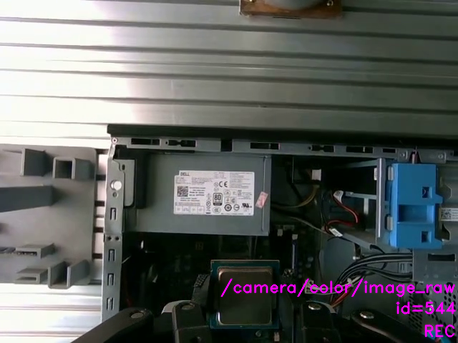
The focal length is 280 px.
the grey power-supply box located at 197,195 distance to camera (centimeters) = 27.6
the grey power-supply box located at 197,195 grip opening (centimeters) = 7.7
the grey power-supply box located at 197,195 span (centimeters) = 11.8
